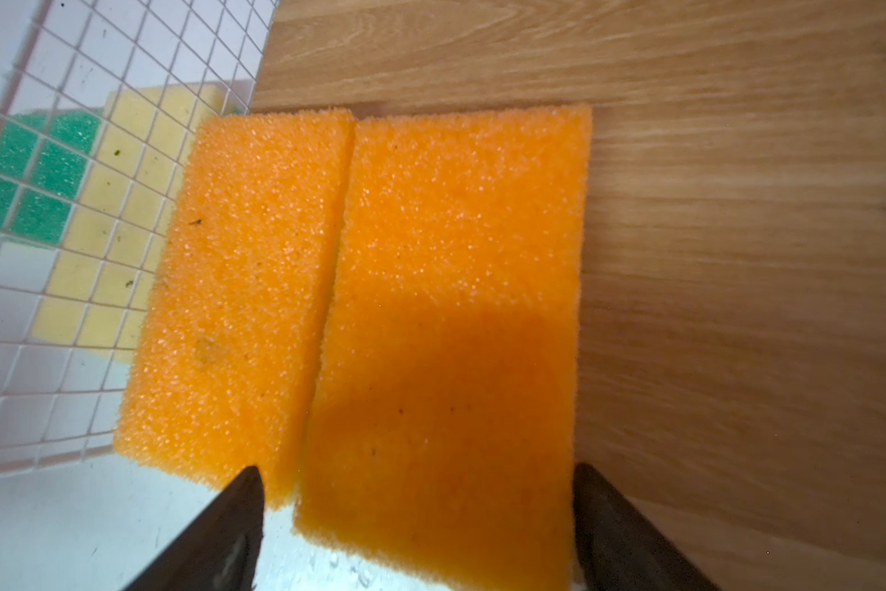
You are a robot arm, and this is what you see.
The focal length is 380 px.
The orange-faced sponge seen at (437, 464) is at a depth of 9cm.
The orange-faced sponge seen at (437, 464) is roughly 7cm across.
